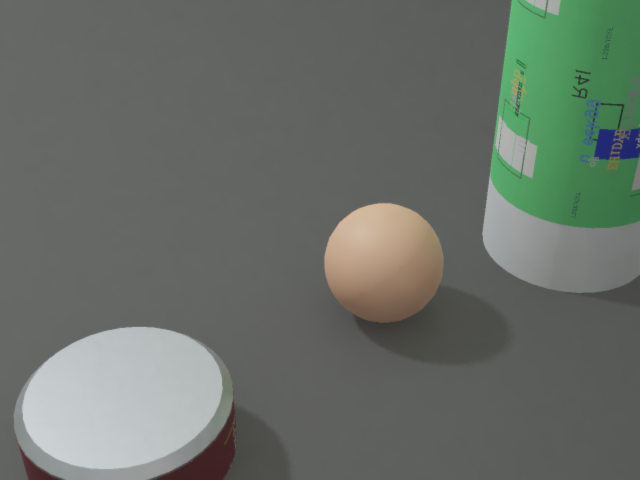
Which is the more faraway one, the ball near (383, 262) or the can near (128, 410)?
the ball
The can near (128, 410) from the ball near (383, 262), distance? [centimeters]
about 13.0 centimeters
Estimate the camera's range to point (551, 137). [centimeters]
about 42.0 centimeters
